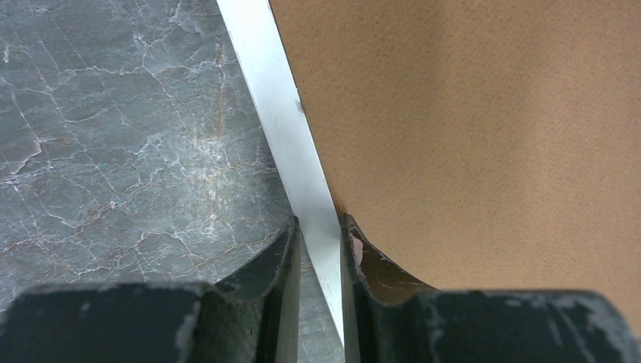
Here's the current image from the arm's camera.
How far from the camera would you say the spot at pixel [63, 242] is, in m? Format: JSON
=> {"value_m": 0.155}
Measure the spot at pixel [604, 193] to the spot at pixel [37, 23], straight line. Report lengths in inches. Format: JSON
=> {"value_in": 11.1}
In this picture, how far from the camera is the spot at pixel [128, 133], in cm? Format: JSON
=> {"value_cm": 14.6}
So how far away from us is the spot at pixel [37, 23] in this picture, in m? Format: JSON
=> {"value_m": 0.131}
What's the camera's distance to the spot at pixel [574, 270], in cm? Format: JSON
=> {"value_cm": 18.8}
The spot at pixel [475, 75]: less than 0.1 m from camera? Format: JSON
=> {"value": false}
